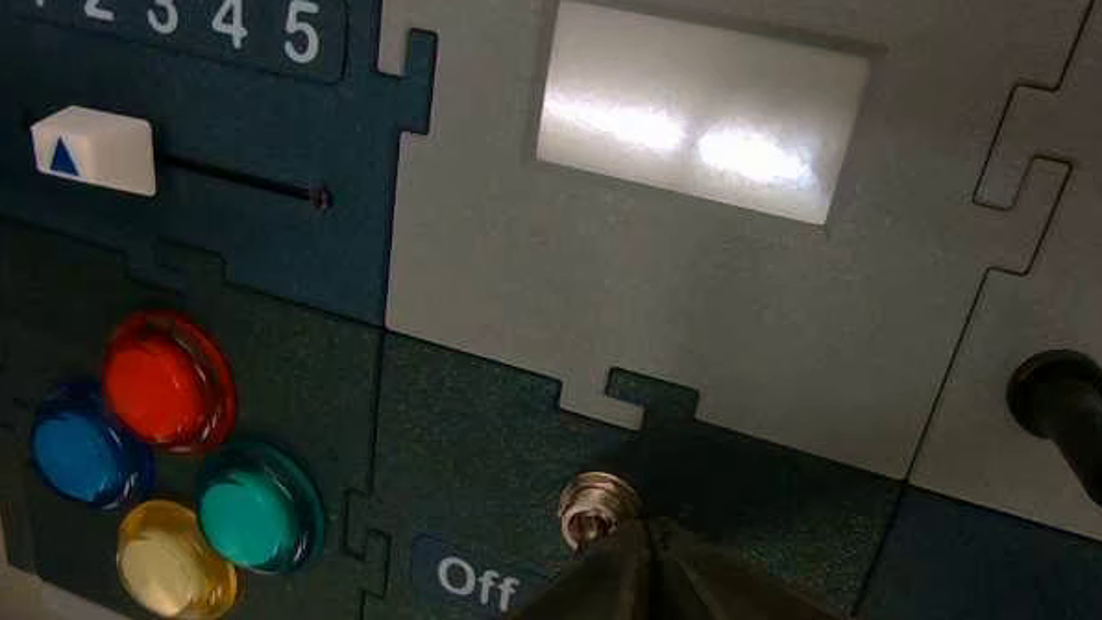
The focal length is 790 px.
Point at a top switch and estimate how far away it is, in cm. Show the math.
Location: (598, 511)
Endpoints: (560, 524), (629, 484)
Size in pixels = sqrt((629 - 560)^2 + (524 - 484)^2) = 80 px
Real size ≈ 1.5 cm
Depth = focal length * real size / size in pixels = 790 * 1.5 / 80 = 14.8 cm
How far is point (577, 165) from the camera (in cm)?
13.1
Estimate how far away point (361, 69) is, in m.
0.14
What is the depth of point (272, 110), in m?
0.14
